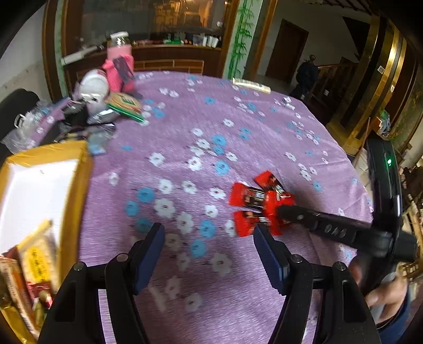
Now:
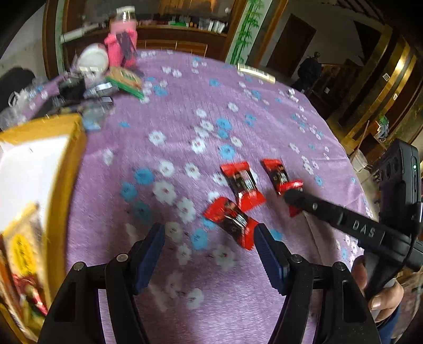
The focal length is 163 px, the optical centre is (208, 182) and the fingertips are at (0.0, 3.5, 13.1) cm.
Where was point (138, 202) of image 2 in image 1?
[140, 218]
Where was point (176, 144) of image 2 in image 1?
[174, 164]
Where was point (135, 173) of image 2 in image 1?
[137, 192]
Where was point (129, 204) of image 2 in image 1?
[133, 220]
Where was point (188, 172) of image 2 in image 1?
[186, 189]
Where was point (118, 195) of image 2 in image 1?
[123, 212]
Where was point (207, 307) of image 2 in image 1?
[205, 310]
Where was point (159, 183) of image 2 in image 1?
[159, 200]
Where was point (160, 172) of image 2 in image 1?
[160, 190]
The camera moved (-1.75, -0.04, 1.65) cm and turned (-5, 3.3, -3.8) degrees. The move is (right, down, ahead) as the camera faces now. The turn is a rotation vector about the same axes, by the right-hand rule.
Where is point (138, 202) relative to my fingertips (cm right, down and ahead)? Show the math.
Match in image 1: (140, 218)
Lens distortion: too large to triangulate
Estimated depth ≈ 13.8 cm
Right of the camera ≈ -6.5 cm
Down from the camera ≈ 1.8 cm
From the fingertips = (right, down, depth) − fingertips = (-6.5, 1.8, 13.8) − (0.0, 3.5, 13.1) = (-6.5, -1.7, 0.7) cm
Between the fingers? no
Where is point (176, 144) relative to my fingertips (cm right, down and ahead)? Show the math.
Match in image 1: (174, 164)
Lens distortion: small
Corrected for the turn = (174, 164) rotated by (5, -3.3, 3.8) degrees = (165, 146)
Disparity in x = 165 − 176 = -11 px
Pixels from centre = 165 − 208 = -43 px
Depth = (focal length × move right − pixels from centre × move ahead) ÷ disparity = (163 × (-1.75) − (-43) × 1.65) ÷ (-11) = (-285.25 − (-70.95)) ÷ (-11) = -214.3 ÷ (-11) = 19.5 cm
Right of the camera ≈ -3.9 cm
Down from the camera ≈ -4.7 cm
From the fingertips = (right, down, depth) − fingertips = (-3.9, -4.7, 19.5) − (0.0, 3.5, 13.1) = (-3.9, -8.2, 6.4) cm
Between the fingers? no
